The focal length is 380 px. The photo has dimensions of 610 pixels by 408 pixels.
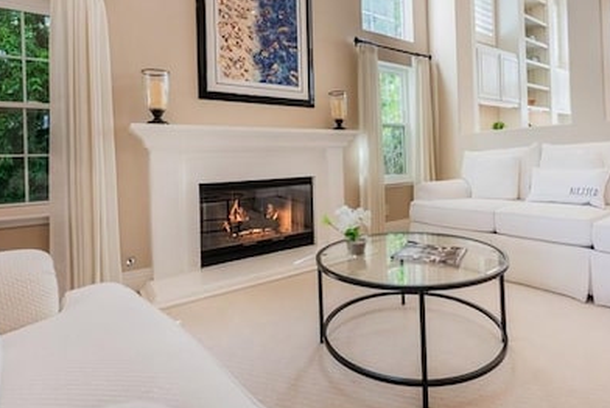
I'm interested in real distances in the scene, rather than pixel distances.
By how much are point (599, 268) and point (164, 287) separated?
8.90 ft

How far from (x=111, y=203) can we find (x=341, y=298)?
1.59 metres

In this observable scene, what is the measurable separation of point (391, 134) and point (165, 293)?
9.17ft

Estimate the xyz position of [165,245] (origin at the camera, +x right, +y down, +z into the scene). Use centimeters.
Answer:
(-94, 26, 287)

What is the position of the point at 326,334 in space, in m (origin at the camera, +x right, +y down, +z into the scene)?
(0.12, 0.63, 1.99)

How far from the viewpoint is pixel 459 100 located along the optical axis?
13.1ft

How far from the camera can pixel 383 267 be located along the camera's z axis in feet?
5.97

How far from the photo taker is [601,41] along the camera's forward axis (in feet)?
8.73

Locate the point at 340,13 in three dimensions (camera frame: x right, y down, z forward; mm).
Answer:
(361, -1930, 3619)

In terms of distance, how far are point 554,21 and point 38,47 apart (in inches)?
232

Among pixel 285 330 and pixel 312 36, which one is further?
pixel 312 36

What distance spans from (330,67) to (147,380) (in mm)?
3298

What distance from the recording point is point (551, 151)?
2848 millimetres

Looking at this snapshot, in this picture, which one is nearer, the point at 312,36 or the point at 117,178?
the point at 117,178

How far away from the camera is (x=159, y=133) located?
2.68 m

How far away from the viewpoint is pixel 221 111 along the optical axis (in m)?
3.12

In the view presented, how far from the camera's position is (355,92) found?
382cm

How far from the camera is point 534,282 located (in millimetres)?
2425

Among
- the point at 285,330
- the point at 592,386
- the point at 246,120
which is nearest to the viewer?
the point at 592,386

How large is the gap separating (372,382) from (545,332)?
94cm

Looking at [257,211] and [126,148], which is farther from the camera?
[257,211]

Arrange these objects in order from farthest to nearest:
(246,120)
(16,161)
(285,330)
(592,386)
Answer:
(246,120)
(16,161)
(285,330)
(592,386)

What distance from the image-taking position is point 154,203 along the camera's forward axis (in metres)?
2.80
